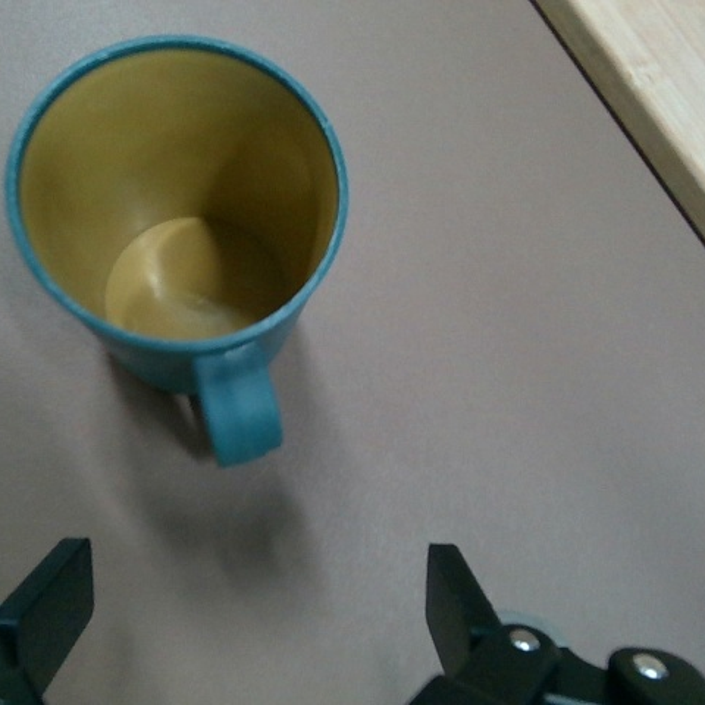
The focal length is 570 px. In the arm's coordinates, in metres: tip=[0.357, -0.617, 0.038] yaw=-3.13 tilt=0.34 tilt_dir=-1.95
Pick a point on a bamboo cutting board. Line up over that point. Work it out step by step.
Bamboo cutting board: pixel (671, 65)
Where the gripper would land: (252, 555)
Offset right in the picture ≈ 0.200 m
Offset up in the picture ≈ 0.218 m
Picture right, in the arm's axes = (cos(yaw), sin(yaw)) = (cos(-3.13), sin(-3.13)) = (-1.000, -0.012)
Picture up, in the arm's axes = (-sin(yaw), cos(yaw)) = (0.012, -1.000)
Move = offset right × picture right + offset up × picture up = 0.200 × (-1.000, -0.012) + 0.218 × (0.012, -1.000) = (-0.197, -0.220) m
Goal = tip + move = (0.357, -0.617) + (-0.197, -0.220) = (0.160, -0.837) m
Distance to move = √((-0.197)² + (-0.220)²) = 0.295 m
Lined up to begin with (within 0.02 m)? 0.295 ≥ 0.02, so no
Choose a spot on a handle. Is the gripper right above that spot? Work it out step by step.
Handle: pixel (235, 388)
Where the gripper would land: (252, 555)
Offset right in the picture ≈ -0.008 m
Offset up in the picture ≈ 0.048 m
Picture right, in the arm's axes = (cos(yaw), sin(yaw)) = (cos(-3.13), sin(-3.13)) = (-1.000, -0.012)
Picture up, in the arm's axes = (-sin(yaw), cos(yaw)) = (0.012, -1.000)
Move = offset right × picture right + offset up × picture up = -0.008 × (-1.000, -0.012) + 0.048 × (0.012, -1.000) = (0.009, -0.048) m
Goal = tip + move = (0.357, -0.617) + (0.009, -0.048) = (0.366, -0.665) m
Distance to move = √(0.009² + (-0.048)²) = 0.049 m
Lined up (within 0.02 m)? 0.049 ≥ 0.02, so no
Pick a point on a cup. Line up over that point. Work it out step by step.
Cup: pixel (176, 182)
Where the gripper would land: (252, 555)
Offset right in the picture ≈ -0.029 m
Offset up in the picture ≈ 0.132 m
Picture right, in the arm's axes = (cos(yaw), sin(yaw)) = (cos(-3.13), sin(-3.13)) = (-1.000, -0.012)
Picture up, in the arm's axes = (-sin(yaw), cos(yaw)) = (0.012, -1.000)
Move = offset right × picture right + offset up × picture up = -0.029 × (-1.000, -0.012) + 0.132 × (0.012, -1.000) = (0.031, -0.132) m
Goal = tip + move = (0.357, -0.617) + (0.031, -0.132) = (0.388, -0.749) m
Distance to move = √(0.031² + (-0.132)²) = 0.136 m
Lined up to begin with (within 0.02 m)? 0.136 ≥ 0.02, so no
